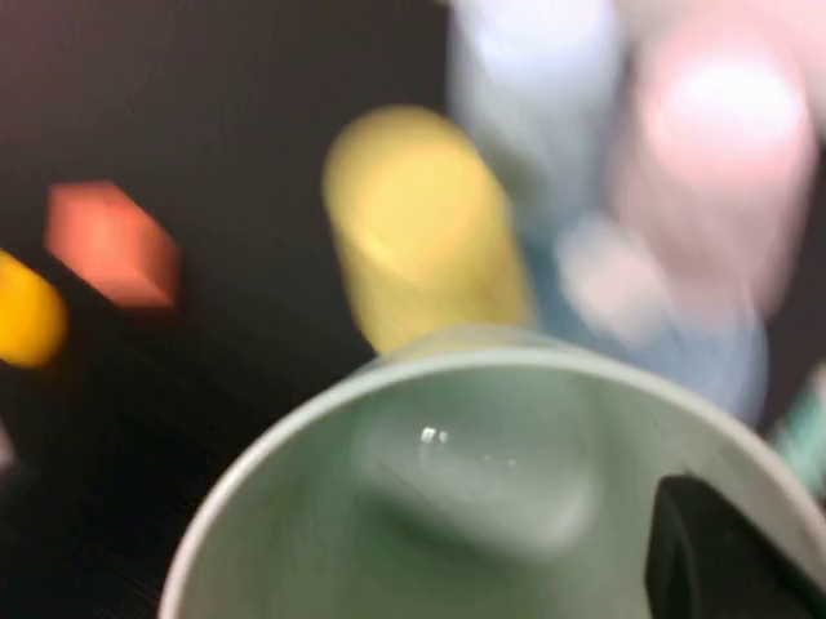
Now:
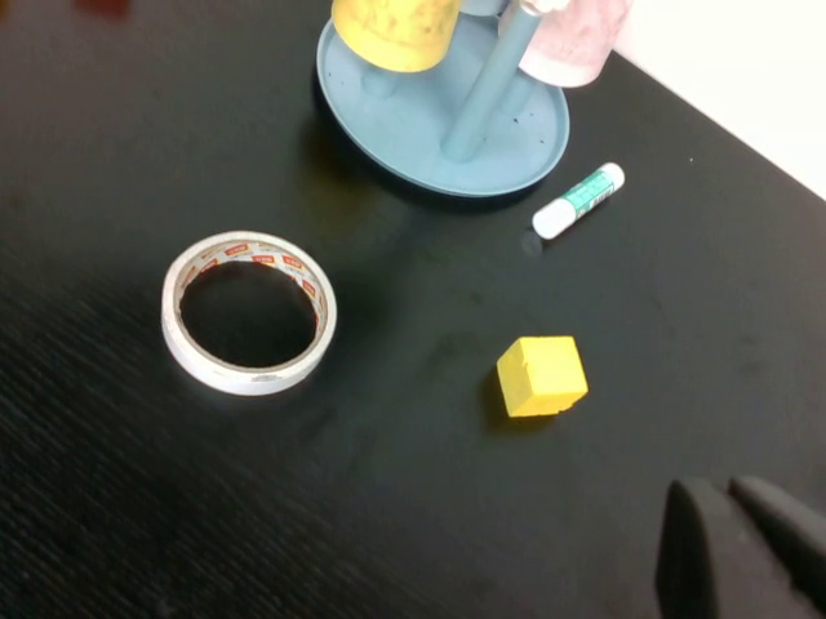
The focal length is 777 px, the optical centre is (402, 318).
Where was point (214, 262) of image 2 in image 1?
out of view
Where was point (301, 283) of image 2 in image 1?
out of view
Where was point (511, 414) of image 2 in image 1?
out of view
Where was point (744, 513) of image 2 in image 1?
on the gripper
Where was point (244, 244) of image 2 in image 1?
out of view
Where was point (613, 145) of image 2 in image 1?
out of view
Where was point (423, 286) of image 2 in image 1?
out of view
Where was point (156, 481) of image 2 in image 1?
out of view
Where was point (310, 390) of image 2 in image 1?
out of view
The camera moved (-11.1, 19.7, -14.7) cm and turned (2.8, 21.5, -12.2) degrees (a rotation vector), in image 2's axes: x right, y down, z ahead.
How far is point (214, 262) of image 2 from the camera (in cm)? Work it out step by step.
In image 1: out of view, so can't triangulate
Estimated depth ≈ 44.8 cm
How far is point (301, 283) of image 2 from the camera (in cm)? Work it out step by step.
In image 1: out of view, so can't triangulate
Estimated depth ≈ 46.5 cm
